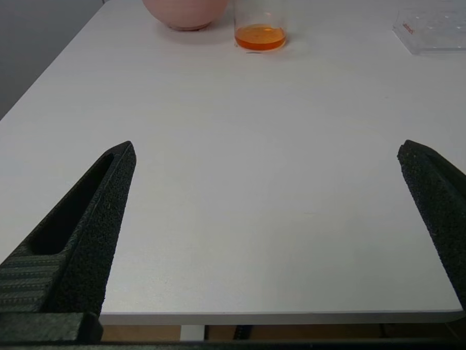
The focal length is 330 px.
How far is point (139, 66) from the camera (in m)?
0.44
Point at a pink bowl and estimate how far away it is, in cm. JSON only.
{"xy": [185, 6], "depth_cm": 46.0}
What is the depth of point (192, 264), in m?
0.24
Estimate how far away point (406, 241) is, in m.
0.24
